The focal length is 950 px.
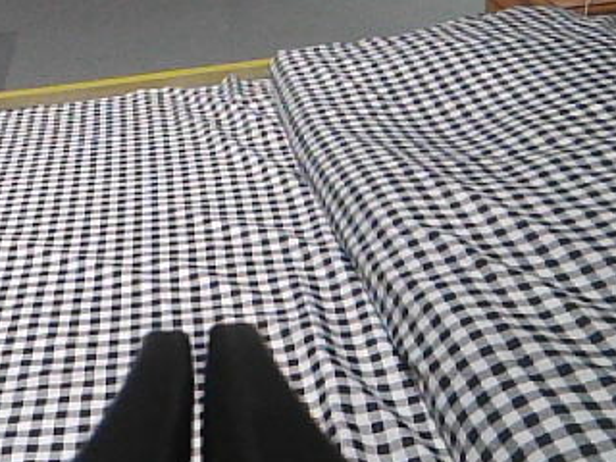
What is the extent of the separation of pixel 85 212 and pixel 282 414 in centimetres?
106.9

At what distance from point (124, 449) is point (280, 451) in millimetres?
15

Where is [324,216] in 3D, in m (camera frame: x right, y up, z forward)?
(0.019, 0.017, 1.118)

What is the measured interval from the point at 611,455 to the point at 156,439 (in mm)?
593

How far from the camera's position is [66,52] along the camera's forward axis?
10.581 feet

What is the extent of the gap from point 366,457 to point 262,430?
0.672 meters

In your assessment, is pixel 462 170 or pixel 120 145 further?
pixel 120 145

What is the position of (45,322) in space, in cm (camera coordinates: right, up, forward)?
(-26.0, -9.2, 93.3)

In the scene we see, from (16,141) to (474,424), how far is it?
0.856 metres

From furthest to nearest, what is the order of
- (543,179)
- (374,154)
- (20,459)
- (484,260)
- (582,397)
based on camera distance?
(374,154)
(543,179)
(484,260)
(20,459)
(582,397)

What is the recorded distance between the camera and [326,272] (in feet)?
3.329

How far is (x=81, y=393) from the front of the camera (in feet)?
2.797

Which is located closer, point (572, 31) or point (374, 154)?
point (374, 154)

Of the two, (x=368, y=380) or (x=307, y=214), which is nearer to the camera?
(x=368, y=380)

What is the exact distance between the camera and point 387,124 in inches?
47.13

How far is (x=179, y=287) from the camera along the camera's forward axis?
968mm

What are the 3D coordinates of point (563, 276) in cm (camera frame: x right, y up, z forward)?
(21.5, -3.7, 85.3)

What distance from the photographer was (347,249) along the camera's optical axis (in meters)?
1.033

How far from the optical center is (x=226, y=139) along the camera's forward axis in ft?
4.246

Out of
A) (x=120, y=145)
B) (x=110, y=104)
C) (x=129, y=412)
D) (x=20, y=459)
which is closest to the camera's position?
(x=129, y=412)

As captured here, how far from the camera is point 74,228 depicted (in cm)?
109.9

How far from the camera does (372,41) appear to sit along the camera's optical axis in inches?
54.46

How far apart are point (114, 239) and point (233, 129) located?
1.027 feet
